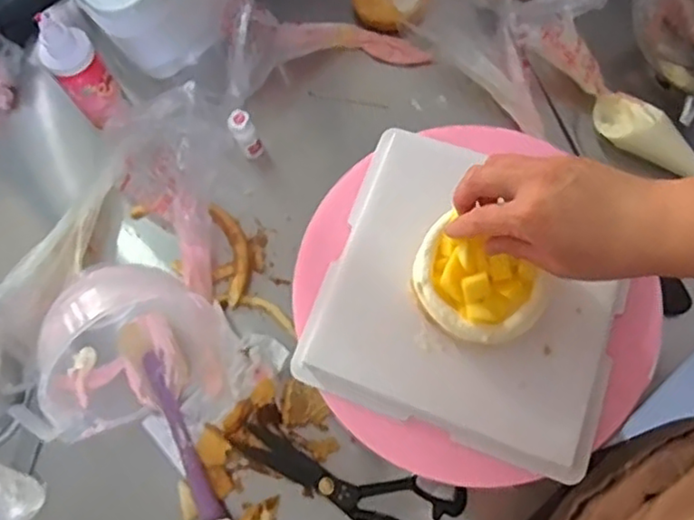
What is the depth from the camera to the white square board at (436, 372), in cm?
52.0
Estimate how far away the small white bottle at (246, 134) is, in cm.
69.6
